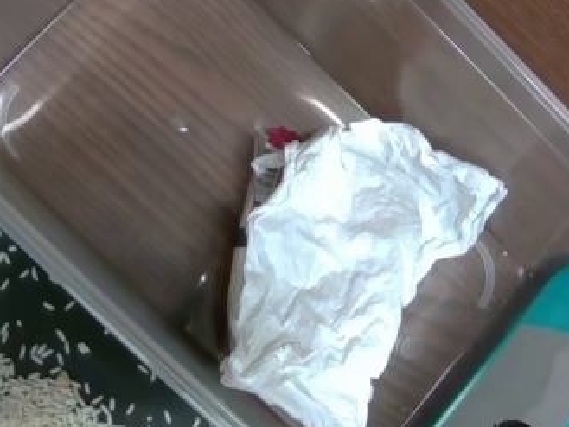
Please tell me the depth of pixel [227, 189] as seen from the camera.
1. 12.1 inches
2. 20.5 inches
1
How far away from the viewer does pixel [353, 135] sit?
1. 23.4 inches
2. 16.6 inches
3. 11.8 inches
3
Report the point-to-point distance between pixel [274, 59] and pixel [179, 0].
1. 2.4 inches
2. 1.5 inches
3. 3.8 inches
1
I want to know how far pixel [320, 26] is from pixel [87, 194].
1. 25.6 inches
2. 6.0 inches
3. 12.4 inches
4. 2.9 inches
2
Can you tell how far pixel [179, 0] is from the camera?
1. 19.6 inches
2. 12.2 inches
2
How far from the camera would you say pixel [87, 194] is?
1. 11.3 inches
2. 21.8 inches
1
